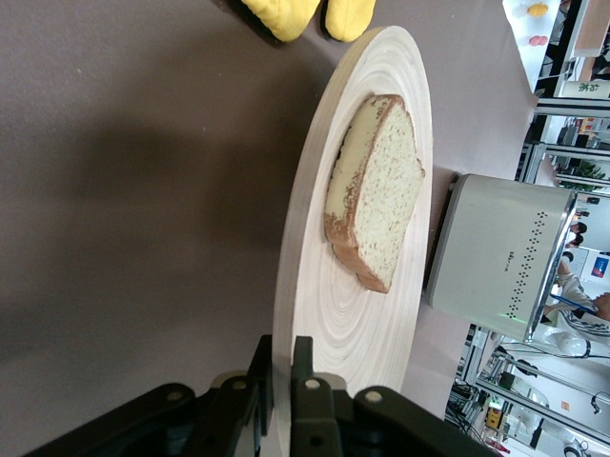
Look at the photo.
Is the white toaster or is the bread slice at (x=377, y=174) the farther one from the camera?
The white toaster.

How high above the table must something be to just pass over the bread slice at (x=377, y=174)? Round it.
9 cm.

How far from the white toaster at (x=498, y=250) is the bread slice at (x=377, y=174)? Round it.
45 cm.

